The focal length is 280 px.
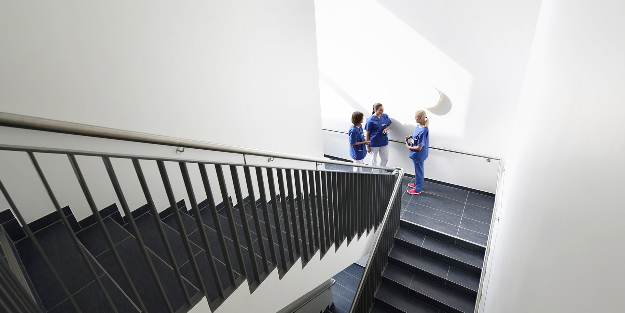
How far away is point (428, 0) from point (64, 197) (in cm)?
563

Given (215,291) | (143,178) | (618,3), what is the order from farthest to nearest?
(215,291) > (143,178) > (618,3)

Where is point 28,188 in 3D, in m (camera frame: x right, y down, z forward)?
(-2.23, 0.25, 2.22)

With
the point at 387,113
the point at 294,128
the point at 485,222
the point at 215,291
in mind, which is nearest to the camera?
the point at 215,291

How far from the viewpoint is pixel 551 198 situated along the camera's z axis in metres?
1.11

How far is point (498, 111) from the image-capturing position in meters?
5.05

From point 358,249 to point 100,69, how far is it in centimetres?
380

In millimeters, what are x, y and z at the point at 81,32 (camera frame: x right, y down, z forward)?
(-1818, -977, 2229)

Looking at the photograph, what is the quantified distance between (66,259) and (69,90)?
1.30 m

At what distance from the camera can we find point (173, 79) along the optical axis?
9.39ft

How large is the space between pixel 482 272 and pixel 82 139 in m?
4.48

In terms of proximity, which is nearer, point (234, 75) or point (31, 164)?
point (31, 164)

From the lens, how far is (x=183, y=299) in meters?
1.86

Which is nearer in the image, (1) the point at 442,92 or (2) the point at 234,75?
(2) the point at 234,75

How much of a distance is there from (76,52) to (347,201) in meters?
2.90

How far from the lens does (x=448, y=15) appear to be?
478cm

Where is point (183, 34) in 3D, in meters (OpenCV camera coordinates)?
(-1.29, -1.22, 2.83)

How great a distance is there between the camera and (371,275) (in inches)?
169

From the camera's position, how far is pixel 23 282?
147 cm

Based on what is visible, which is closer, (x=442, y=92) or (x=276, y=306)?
(x=276, y=306)

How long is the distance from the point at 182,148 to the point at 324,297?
420 centimetres

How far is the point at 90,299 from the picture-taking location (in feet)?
5.65

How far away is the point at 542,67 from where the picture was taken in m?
2.38
